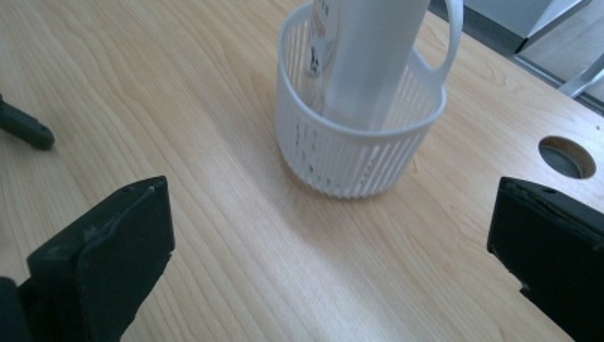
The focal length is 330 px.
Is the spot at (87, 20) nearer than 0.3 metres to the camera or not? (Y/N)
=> N
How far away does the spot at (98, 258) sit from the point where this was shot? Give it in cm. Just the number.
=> 5.9
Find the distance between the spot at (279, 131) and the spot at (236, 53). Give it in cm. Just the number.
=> 15.1
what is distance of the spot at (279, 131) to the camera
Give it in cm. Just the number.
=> 24.5
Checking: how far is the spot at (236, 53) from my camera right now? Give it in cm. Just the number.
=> 34.7
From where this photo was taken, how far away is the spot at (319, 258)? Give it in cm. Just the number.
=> 22.7
